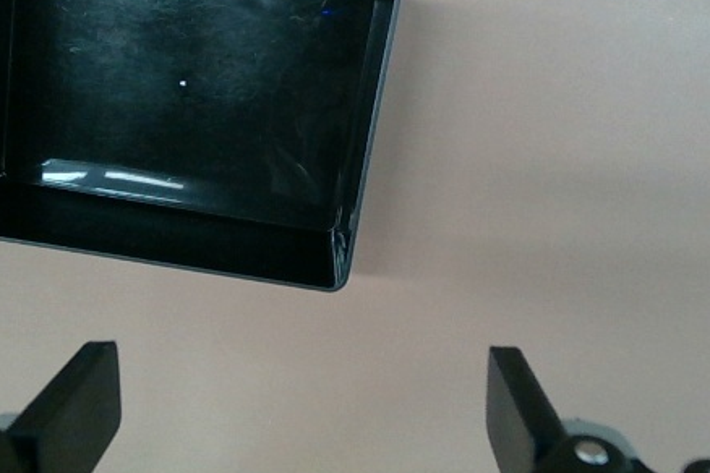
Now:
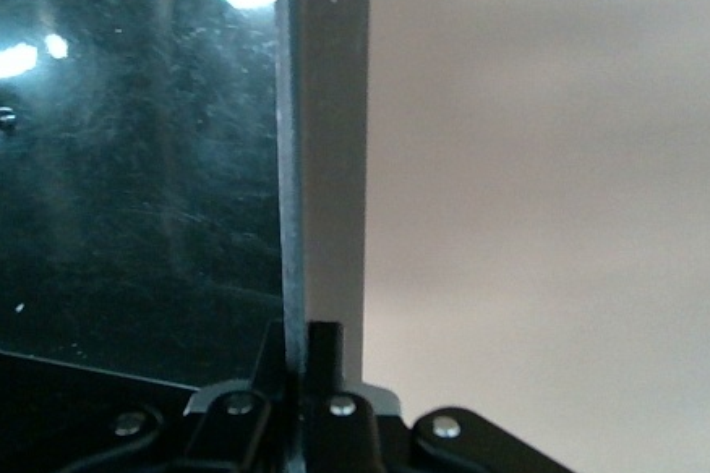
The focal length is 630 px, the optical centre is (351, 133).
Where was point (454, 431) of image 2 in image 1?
on the gripper
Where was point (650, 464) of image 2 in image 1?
[320, 403]
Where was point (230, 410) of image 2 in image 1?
on the gripper
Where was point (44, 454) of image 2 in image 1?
on the gripper
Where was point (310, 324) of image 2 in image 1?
on the gripper
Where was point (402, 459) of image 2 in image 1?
on the gripper
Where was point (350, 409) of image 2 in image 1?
on the gripper
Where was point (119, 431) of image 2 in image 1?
on the gripper
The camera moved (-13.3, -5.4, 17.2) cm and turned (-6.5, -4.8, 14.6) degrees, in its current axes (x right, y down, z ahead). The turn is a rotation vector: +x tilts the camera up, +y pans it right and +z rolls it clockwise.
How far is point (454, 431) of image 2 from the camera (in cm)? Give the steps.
In image 1: it moves with the camera, so can't triangulate
Depth ≈ 10.7 cm
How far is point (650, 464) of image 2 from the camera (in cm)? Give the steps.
In image 1: (320, 403)
Lens distortion: small
With the camera's turn undone = (320, 403) rotated by (6.5, 4.8, -14.6) degrees = (430, 316)
Shift in x = 430 - 650 = -220 px
Pixels from centre = 430 - 351 = 79 px
Depth = (focal length × move right - pixels from centre × move ahead) / shift = (630 × (-13.3) - 79 × 17.2) / (-220) = (-8379 - 1358.8) / (-220) = -9737.8 / (-220) = 44.3 cm
